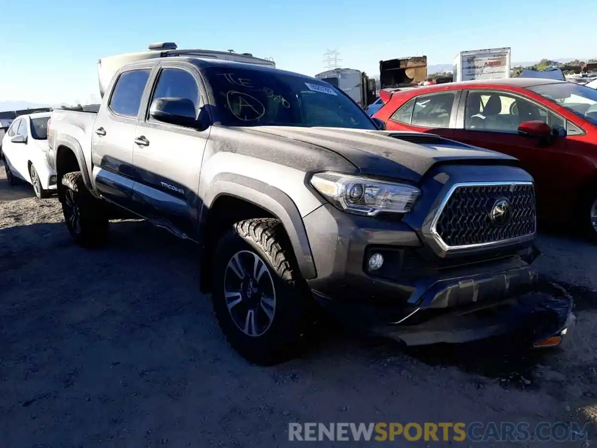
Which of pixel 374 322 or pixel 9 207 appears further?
pixel 9 207

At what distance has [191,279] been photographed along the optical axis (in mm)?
4547

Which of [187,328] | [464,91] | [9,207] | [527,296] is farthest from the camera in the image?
[9,207]

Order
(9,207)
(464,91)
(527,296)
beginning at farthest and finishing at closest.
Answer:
(9,207) > (464,91) > (527,296)

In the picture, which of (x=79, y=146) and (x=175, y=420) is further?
(x=79, y=146)

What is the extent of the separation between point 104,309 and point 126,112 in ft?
5.86

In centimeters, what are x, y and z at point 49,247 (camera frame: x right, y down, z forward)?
(-292, 28, 568)

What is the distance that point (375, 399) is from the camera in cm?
268

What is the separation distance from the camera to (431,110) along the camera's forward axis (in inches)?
254

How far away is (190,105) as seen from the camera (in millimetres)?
3304

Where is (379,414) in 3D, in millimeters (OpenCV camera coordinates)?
(428, 1000, 2544)

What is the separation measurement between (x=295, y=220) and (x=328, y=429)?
107 centimetres

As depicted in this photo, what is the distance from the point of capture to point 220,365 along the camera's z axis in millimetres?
3037

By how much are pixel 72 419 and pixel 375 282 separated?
1.76 m

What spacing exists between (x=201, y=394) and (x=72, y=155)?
3977 mm

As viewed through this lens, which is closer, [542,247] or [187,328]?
[187,328]

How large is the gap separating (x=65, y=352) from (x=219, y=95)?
6.79 ft

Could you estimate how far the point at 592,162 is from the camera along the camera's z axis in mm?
4896

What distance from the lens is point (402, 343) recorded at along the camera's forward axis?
245 cm

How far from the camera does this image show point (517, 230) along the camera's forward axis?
2849mm

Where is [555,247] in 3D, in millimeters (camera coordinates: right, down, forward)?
(2694, 249, 5092)

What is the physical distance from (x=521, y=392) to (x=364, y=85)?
24.1 m

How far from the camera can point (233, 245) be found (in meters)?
2.97
